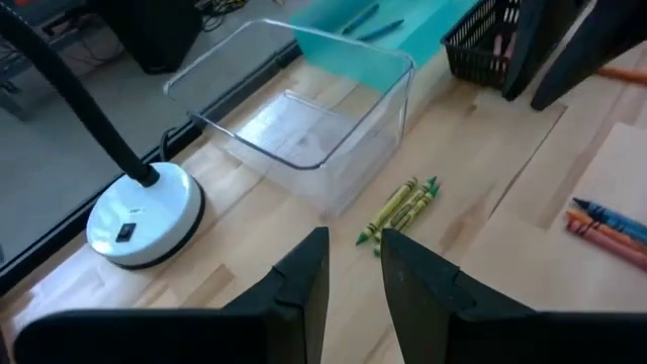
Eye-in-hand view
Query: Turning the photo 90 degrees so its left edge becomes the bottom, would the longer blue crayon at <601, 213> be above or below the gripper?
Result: Above.
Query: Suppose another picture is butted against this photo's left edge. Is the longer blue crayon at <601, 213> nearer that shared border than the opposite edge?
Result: No.
